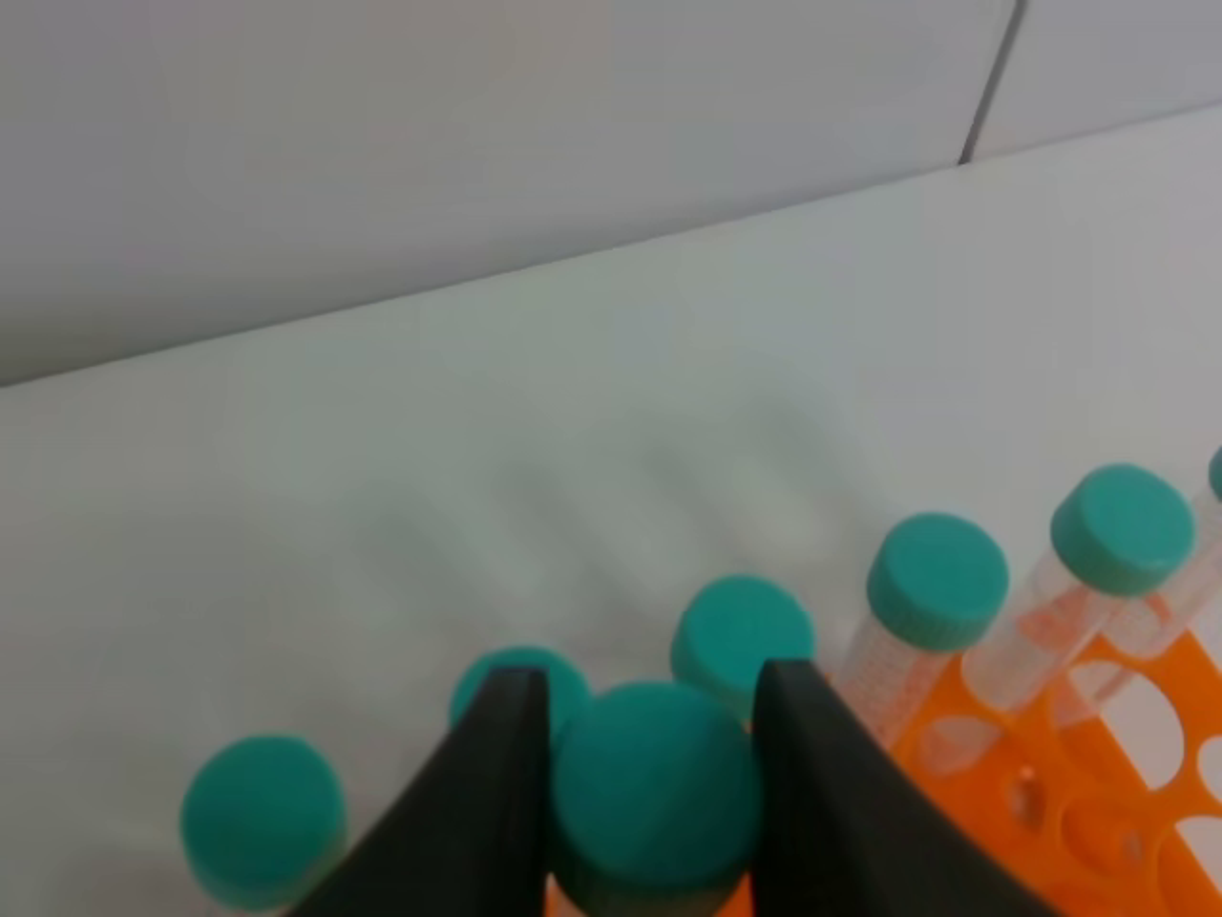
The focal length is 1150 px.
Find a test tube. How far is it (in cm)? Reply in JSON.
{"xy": [940, 577], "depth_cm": 17.9}
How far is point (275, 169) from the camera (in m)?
0.32
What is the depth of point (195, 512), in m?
0.31
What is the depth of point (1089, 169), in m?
0.43
